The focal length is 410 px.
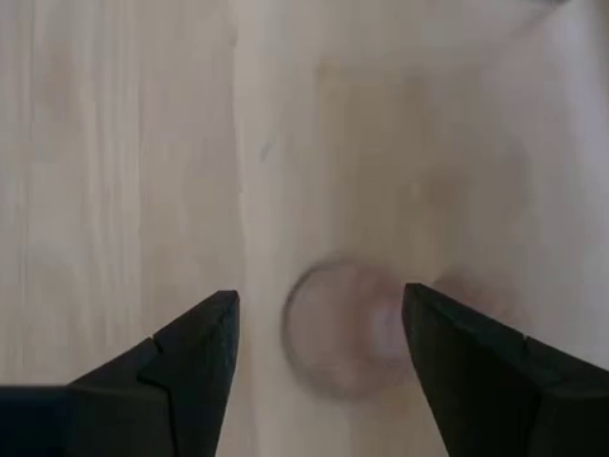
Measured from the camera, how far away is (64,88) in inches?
7.32

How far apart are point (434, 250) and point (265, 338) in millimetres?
108

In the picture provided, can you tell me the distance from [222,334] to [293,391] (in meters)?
0.12

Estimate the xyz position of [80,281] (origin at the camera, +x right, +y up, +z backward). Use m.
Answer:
(-0.097, -0.023, -0.173)

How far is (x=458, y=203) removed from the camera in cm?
24.9

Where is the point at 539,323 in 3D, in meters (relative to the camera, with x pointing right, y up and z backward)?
(0.139, -0.056, -0.251)

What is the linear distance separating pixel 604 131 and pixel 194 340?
0.34 metres

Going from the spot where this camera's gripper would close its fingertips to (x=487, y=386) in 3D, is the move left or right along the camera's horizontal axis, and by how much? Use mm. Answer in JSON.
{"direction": "right", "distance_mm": 27}

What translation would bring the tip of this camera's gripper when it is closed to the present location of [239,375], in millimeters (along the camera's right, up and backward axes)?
(-35, -48, -78)

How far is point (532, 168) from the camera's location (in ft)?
0.90

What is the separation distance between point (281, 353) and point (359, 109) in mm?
141

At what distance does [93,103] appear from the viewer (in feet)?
0.62

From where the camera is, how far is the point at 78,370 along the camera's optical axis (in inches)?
6.53

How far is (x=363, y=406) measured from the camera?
0.20 metres

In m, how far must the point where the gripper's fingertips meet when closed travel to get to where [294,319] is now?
0.10

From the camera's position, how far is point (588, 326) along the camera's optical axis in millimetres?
263

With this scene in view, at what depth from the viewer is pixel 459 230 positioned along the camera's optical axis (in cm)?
24.5

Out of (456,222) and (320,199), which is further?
(456,222)

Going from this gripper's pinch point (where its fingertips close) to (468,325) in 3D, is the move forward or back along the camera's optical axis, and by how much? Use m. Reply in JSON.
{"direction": "back", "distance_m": 0.029}

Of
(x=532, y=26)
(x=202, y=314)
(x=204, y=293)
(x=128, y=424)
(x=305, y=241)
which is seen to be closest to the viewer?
(x=128, y=424)

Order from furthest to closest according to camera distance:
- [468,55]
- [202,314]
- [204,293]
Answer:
[468,55] > [204,293] > [202,314]

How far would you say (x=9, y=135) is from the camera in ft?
0.57

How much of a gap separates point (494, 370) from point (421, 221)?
0.17 meters

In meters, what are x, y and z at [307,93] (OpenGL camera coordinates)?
(0.001, 0.074, -0.229)

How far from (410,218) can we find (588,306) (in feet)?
0.44

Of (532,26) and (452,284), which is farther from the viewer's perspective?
(532,26)

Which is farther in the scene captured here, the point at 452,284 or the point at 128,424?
the point at 452,284
